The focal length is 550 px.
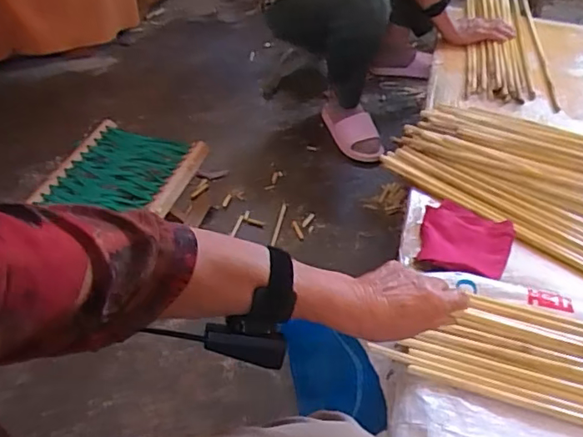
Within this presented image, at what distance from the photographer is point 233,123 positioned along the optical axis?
1380mm

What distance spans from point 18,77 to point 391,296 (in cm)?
138.2

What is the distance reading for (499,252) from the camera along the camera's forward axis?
2.457 ft

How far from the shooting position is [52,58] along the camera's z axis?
4.988 ft

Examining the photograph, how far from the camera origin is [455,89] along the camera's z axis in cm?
110.9

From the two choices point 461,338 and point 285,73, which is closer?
point 461,338

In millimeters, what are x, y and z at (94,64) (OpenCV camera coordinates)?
(-545, -426, 1530)

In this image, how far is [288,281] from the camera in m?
0.440

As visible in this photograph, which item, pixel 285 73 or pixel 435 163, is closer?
pixel 435 163

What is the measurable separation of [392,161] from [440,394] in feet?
1.437

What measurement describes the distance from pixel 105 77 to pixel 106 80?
1.5 cm

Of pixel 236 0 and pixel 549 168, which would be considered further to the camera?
pixel 236 0

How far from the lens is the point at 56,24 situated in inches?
62.67

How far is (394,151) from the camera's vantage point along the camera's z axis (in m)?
0.907

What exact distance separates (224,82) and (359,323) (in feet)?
3.715

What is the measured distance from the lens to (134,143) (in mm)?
1042

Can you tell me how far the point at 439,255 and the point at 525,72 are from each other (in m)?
0.565

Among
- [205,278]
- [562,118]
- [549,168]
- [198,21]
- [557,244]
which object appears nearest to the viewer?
[205,278]

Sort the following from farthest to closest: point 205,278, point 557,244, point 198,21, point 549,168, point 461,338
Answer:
point 198,21, point 549,168, point 557,244, point 461,338, point 205,278

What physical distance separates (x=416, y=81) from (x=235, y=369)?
3.358ft

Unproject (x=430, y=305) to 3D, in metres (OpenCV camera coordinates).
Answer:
(0.123, 0.077, 0.480)

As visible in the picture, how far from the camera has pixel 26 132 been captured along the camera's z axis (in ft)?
4.815

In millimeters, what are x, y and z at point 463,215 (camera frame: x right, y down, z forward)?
(254, -4, 806)
